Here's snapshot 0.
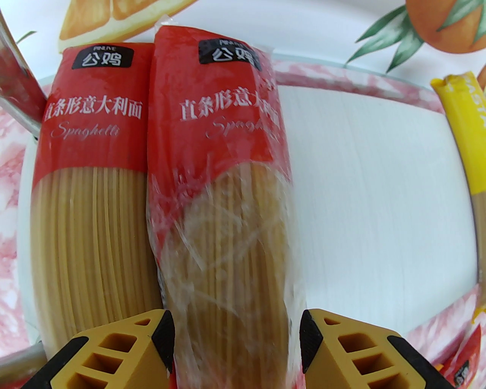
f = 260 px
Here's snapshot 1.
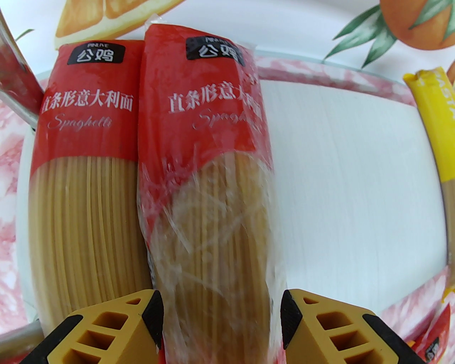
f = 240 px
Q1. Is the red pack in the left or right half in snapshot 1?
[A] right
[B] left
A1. [B]

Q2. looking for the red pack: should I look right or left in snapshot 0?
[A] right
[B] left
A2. [B]

